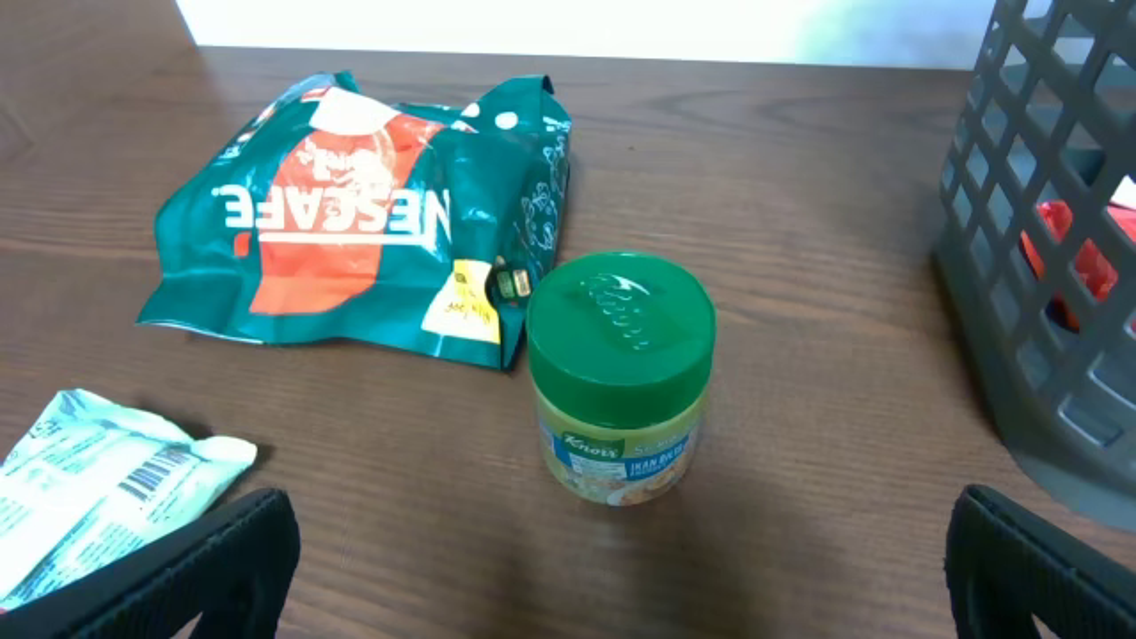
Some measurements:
Shooting from very close at one fixed distance, which of the green-lidded jar or the green Nescafe bag near <361, 228> would need fewer photos stitched together to cover all of it? -> The green-lidded jar
If the green Nescafe bag near <361, 228> and the green-lidded jar were moved into a crowded drawer, which would need the smaller clear patch, the green Nescafe bag near <361, 228> or the green-lidded jar? -> The green-lidded jar
